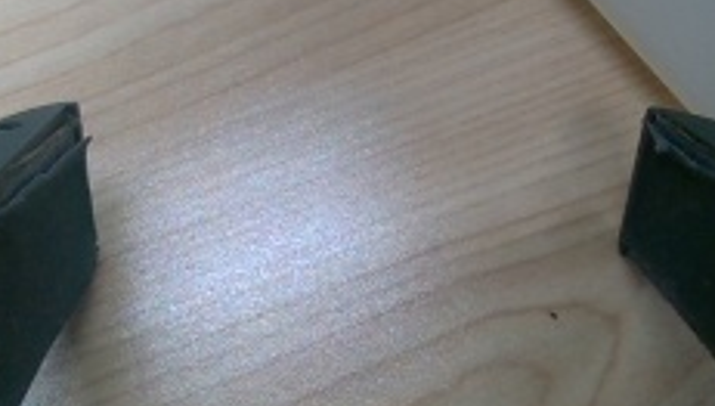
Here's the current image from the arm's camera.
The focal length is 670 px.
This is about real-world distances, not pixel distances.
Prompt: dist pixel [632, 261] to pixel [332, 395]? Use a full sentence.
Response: Pixel [632, 261] and pixel [332, 395] are 5.7 centimeters apart.

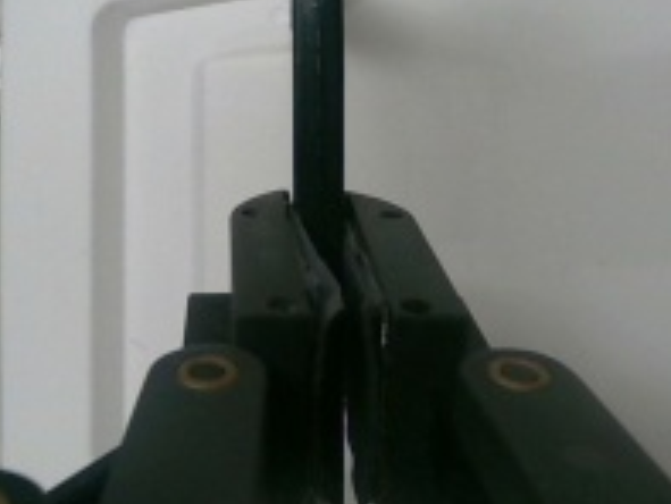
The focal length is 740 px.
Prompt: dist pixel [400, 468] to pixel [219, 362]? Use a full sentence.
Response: Pixel [400, 468] and pixel [219, 362] are 2.3 centimeters apart.

